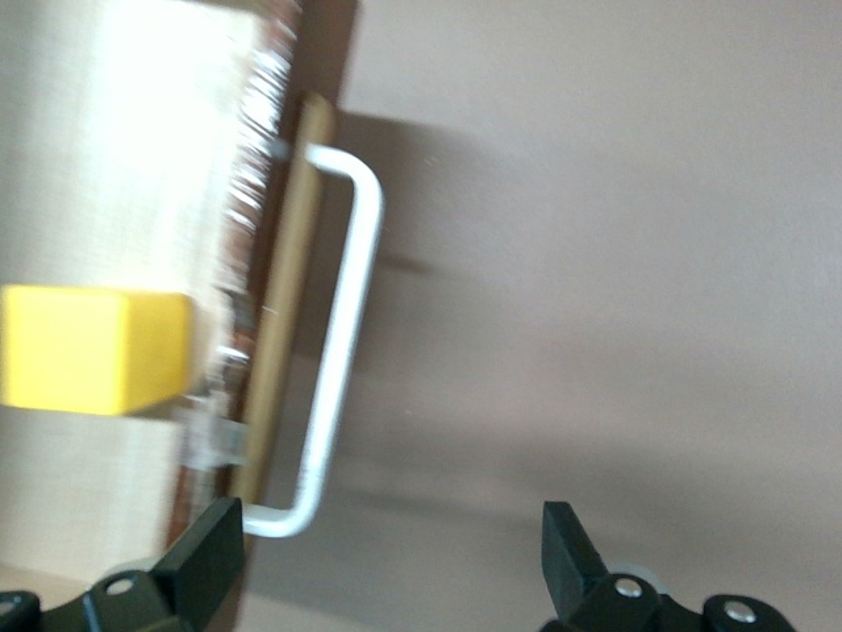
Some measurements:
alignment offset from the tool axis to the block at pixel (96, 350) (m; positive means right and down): (-0.122, -0.047)
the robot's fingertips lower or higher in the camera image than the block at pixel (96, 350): lower
